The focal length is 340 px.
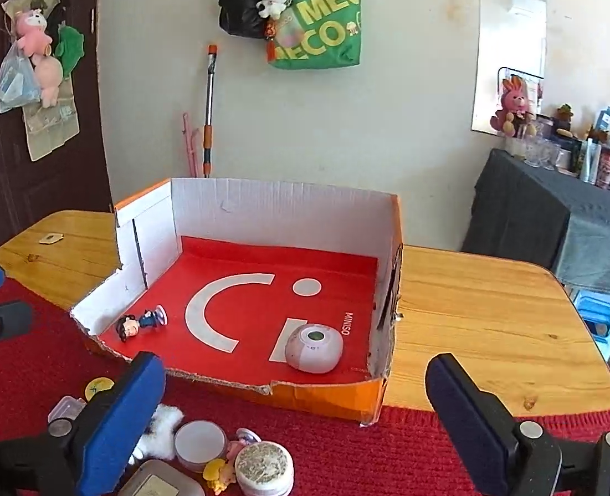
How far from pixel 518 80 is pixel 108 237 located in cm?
140.6

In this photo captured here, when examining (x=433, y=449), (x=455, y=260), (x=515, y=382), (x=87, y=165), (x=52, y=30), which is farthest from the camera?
(x=87, y=165)

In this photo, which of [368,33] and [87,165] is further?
[87,165]

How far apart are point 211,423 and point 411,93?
1279mm

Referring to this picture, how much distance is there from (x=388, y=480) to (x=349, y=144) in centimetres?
126.8

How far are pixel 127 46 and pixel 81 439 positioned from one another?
1773 millimetres

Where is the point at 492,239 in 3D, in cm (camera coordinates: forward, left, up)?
(108.4, -66.4, 3.6)

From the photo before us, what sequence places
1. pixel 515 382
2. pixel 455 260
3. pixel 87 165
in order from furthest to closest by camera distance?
pixel 87 165
pixel 455 260
pixel 515 382

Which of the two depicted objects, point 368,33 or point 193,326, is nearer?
point 193,326

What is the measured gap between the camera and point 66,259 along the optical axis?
44.0 centimetres

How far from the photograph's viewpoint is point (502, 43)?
972 millimetres

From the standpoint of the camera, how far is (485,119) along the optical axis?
3.716 feet

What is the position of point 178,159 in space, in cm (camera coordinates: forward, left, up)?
(149.7, 59.1, 42.2)

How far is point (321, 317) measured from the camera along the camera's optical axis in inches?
13.40

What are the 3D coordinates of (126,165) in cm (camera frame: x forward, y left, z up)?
(158.0, 93.1, 44.1)

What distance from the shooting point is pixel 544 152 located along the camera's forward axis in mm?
970

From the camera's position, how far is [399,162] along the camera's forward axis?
4.272 feet

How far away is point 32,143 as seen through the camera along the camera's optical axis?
3.475ft

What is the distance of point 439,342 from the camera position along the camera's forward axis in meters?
0.32

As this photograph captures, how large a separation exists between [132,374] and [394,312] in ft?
0.70

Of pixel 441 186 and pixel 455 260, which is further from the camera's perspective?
pixel 441 186

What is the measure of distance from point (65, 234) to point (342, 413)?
0.57 metres

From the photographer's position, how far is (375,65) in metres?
1.14
